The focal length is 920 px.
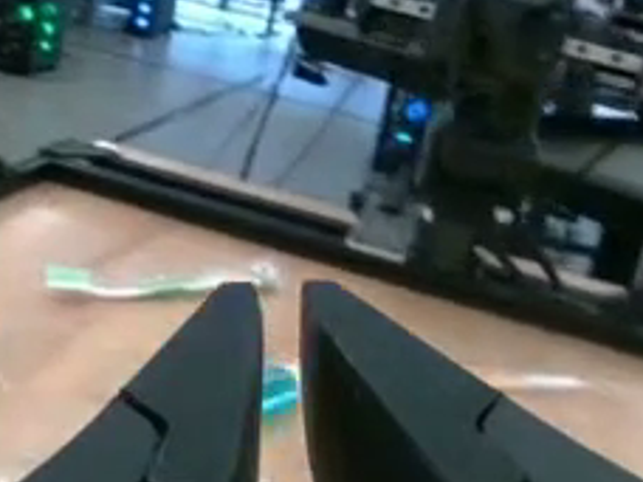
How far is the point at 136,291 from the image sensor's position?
63.2cm

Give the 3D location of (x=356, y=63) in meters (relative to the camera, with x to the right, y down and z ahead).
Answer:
(0.050, -0.265, 1.363)

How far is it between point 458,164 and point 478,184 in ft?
0.086

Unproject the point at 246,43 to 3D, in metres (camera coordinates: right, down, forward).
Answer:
(-0.491, -1.285, 5.856)

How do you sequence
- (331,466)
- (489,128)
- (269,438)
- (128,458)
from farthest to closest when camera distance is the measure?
(489,128)
(269,438)
(331,466)
(128,458)

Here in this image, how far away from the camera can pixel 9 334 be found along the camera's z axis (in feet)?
1.745

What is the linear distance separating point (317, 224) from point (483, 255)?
0.147 metres

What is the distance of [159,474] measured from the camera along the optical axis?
2.49 inches

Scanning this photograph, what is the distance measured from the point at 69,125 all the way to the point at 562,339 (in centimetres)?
373.4

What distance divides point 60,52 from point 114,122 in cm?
100.7

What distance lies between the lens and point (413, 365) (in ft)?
0.280

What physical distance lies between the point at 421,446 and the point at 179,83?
207.43 inches

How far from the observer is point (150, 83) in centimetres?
510.8

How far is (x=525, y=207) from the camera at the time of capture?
810 mm

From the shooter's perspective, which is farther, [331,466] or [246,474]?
[331,466]

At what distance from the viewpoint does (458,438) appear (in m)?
0.072

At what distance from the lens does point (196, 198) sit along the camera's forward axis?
819mm

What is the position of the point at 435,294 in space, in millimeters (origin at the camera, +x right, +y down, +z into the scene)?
(90, 42, 779)

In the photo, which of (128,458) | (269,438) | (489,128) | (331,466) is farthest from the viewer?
(489,128)

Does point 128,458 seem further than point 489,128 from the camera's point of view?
No

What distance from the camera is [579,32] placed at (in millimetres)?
598

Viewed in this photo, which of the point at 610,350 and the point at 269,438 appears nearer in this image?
the point at 269,438

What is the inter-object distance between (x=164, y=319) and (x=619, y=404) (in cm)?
31.2
